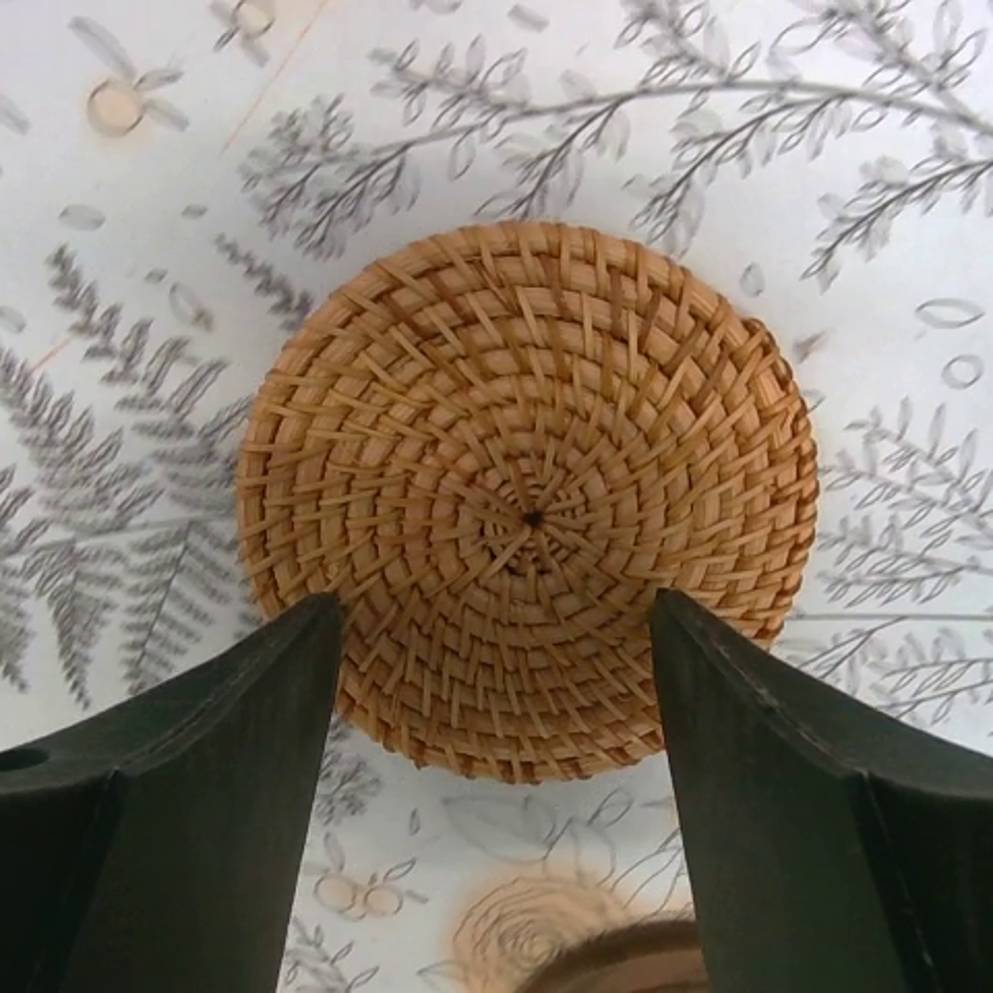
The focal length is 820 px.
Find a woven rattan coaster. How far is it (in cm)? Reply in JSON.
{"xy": [524, 429], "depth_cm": 14.5}
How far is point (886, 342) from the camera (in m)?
0.146
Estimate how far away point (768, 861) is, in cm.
8.5
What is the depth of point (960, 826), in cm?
4.9
